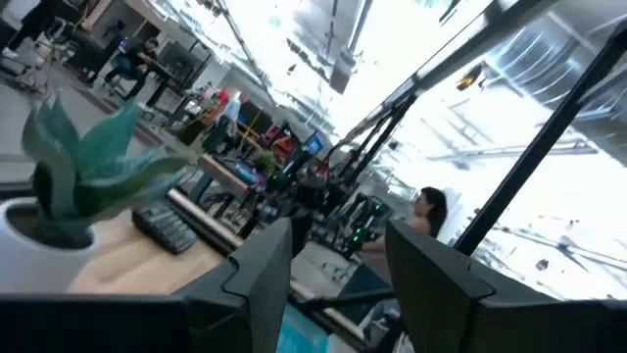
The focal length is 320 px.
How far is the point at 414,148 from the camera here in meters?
4.689

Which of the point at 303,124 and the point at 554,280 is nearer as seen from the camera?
the point at 554,280

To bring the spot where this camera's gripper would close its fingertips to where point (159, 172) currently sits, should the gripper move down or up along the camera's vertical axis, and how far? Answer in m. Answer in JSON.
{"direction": "up", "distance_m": 0.026}

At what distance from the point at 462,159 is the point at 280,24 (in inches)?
129.20

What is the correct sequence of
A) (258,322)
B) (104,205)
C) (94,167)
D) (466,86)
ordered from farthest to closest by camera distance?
(466,86) → (94,167) → (104,205) → (258,322)

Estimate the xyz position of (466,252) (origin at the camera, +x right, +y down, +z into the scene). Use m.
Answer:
(0.363, 0.175, 0.759)

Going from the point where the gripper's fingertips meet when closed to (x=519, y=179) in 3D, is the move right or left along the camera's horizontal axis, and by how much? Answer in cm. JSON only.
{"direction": "right", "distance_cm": 47.4}

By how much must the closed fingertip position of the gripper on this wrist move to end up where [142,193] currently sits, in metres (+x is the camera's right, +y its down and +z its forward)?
(-0.192, -0.004, 0.221)

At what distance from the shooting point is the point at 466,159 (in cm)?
442.8

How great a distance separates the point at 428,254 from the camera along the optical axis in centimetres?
7.8

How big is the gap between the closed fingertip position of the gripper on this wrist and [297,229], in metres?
0.542

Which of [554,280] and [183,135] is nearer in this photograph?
[554,280]

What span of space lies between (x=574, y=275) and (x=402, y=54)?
310.0cm

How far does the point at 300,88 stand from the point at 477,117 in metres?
2.546

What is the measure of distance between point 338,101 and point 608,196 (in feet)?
11.217

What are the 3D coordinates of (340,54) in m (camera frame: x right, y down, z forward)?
(0.337, -1.710, 4.326)

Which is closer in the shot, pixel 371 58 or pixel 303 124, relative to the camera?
pixel 371 58

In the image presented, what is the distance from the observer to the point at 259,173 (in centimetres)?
236.7

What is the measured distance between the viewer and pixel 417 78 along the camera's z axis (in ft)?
11.729

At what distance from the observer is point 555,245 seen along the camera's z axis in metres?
3.535

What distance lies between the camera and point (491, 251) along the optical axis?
397.8cm

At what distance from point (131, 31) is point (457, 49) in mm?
4014

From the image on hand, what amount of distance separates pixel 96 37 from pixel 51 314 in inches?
205.80

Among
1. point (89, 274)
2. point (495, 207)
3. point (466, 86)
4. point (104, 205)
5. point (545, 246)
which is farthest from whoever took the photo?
point (545, 246)

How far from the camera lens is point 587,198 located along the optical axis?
3177 mm

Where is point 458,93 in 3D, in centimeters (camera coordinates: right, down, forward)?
(161.4, -97.6, 358.3)

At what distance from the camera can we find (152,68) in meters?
4.289
